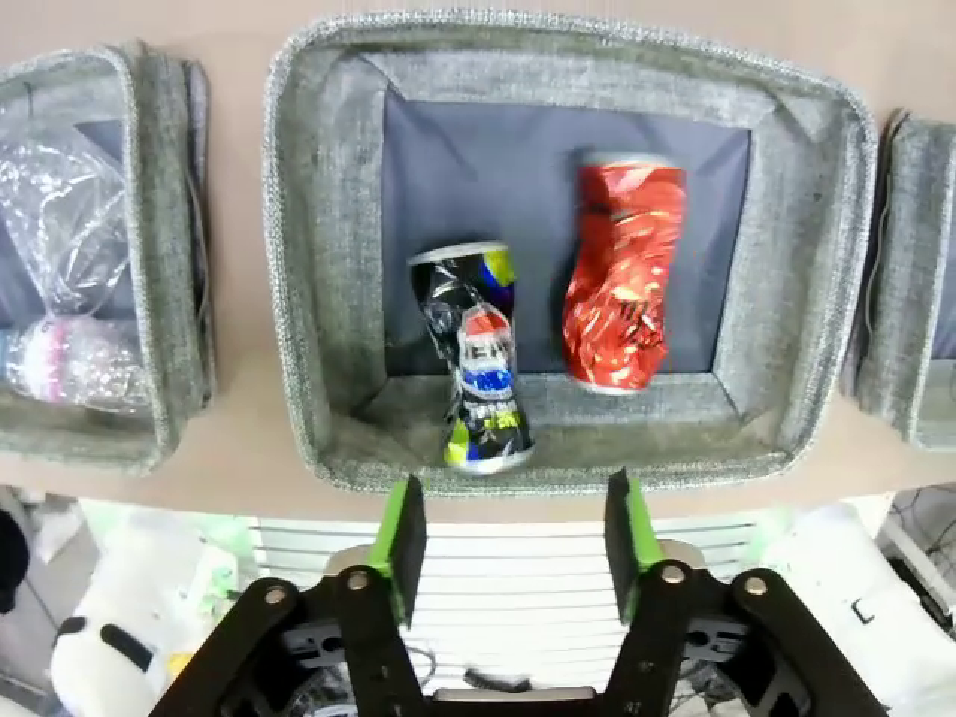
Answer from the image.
How wide does the hand have to open to take the red can at (632, 193)?
A) 0.024 m
B) 0.200 m
C) 0.098 m
D) 0.048 m
D
Tell me the distance from the viewpoint to the red can at (632, 193).
A) 0.118 m
B) 0.246 m
B
Guess how far the dark printed can at (463, 283) is from the lens.
A) 0.246 m
B) 0.490 m
C) 0.692 m
D) 0.347 m
A
